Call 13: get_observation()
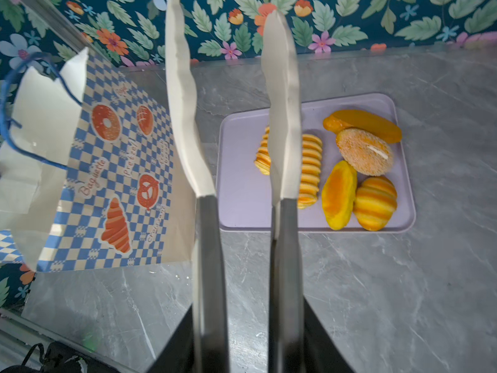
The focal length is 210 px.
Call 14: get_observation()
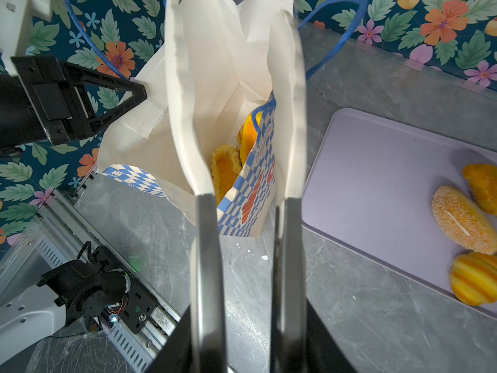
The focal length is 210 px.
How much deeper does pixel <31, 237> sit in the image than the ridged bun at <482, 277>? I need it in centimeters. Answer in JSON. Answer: {"value_cm": 21.6}
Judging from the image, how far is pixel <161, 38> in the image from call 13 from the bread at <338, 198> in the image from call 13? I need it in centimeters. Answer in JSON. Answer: {"value_cm": 62.7}
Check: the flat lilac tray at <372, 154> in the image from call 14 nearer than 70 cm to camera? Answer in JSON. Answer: {"value": true}
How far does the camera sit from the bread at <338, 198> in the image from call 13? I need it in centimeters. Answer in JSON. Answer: {"value_cm": 36.5}
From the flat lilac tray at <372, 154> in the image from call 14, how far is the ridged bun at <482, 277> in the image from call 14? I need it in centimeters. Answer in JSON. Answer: {"value_cm": 24.7}
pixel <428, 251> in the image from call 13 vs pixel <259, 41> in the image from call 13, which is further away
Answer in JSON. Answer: {"value": "pixel <259, 41> in the image from call 13"}
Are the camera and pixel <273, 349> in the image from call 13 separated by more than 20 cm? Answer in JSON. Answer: {"value": false}
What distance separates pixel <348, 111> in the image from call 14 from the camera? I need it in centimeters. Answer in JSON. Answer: {"value_cm": 46.5}
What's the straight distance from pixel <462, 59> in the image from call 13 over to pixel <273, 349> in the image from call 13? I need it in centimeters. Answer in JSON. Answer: {"value_cm": 63.2}
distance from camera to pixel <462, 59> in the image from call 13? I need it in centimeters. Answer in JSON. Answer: {"value_cm": 42.1}
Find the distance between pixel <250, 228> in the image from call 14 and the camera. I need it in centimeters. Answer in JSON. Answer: {"value_cm": 33.5}
